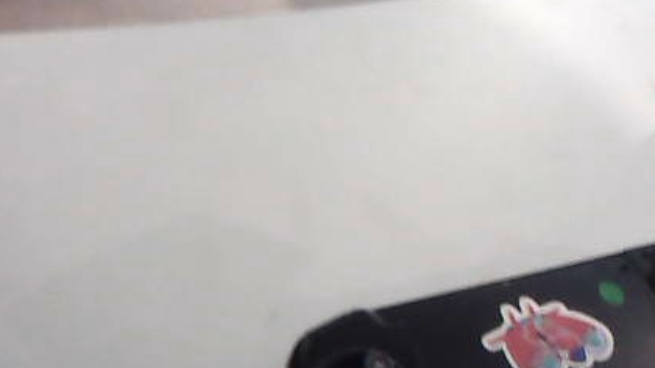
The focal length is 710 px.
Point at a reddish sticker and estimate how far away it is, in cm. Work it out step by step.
Location: (548, 340)
Endpoints: (502, 320), (592, 363)
Apparent size = √((592 - 502)² + (363 - 320)²) = 100 px
Real size ≈ 3.6 cm
Depth = focal length × real size / apparent size = 710 × 3.6 / 100 = 25.6 cm
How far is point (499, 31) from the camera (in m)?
0.416
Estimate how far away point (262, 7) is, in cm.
155.8
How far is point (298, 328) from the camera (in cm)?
27.0
